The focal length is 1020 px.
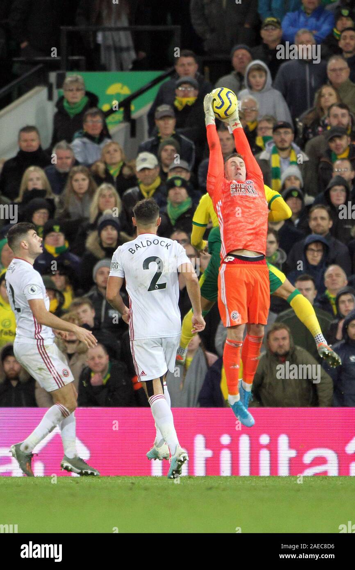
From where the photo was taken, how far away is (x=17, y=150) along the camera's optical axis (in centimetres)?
1481

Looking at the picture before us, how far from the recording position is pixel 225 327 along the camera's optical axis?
11.0m

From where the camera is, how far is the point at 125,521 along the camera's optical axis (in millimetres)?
7305

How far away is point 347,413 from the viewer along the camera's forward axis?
1003cm

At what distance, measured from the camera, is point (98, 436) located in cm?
1017

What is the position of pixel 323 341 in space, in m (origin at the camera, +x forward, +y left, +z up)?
(8.83, -1.26, -0.49)

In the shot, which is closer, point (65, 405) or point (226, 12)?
point (65, 405)

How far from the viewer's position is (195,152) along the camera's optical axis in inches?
515

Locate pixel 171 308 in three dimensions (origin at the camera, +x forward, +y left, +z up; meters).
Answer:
(8.07, 0.05, -0.18)

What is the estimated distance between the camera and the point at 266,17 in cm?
1420

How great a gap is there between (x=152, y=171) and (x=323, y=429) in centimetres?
397

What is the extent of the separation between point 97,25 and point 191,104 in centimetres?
273

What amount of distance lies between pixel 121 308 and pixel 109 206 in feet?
13.3

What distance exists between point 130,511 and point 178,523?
0.36 metres

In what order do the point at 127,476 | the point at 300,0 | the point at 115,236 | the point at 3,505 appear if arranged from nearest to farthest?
1. the point at 3,505
2. the point at 127,476
3. the point at 115,236
4. the point at 300,0

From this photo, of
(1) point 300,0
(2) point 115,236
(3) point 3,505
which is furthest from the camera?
(1) point 300,0

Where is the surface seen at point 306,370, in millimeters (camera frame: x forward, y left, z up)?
(10312, -1306, -859)

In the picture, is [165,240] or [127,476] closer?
[165,240]

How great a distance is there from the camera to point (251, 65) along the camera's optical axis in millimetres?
12781

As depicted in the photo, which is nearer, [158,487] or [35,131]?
[158,487]

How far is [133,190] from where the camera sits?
12.4 m

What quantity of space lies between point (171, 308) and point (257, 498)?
5.30 ft

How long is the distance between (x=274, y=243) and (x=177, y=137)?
7.81 ft
